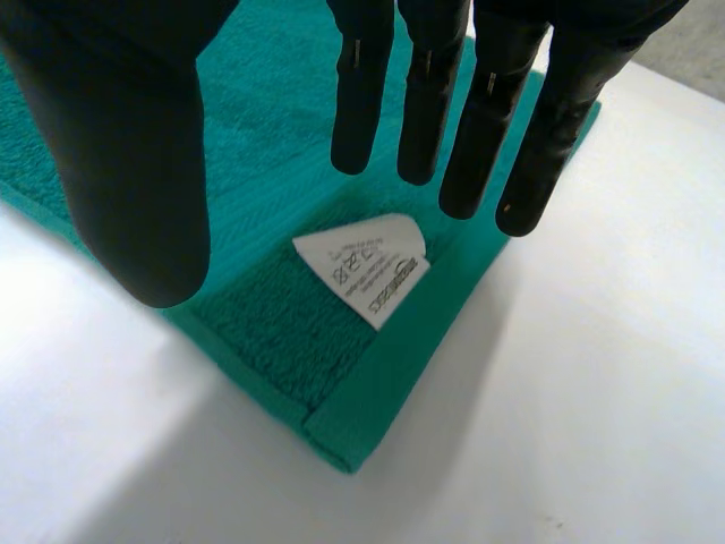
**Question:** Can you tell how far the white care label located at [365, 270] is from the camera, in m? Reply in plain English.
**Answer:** 0.204 meters from the camera.

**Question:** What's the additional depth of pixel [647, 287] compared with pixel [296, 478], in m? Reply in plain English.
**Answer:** Estimated 0.109 meters.

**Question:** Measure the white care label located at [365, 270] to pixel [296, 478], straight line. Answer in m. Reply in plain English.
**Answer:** It comes to 0.092 meters.

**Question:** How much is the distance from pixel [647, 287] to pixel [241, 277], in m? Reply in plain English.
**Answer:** Around 0.226 meters, point to point.

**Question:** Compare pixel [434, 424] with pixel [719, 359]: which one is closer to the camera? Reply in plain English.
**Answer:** Pixel [434, 424] is closer.

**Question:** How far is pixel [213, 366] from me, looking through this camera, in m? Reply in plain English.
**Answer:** Roughly 0.159 meters.

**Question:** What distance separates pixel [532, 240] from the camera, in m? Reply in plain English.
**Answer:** Depth: 0.258 meters.

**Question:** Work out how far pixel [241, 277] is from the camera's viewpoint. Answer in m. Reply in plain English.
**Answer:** Somewhere near 0.186 meters.

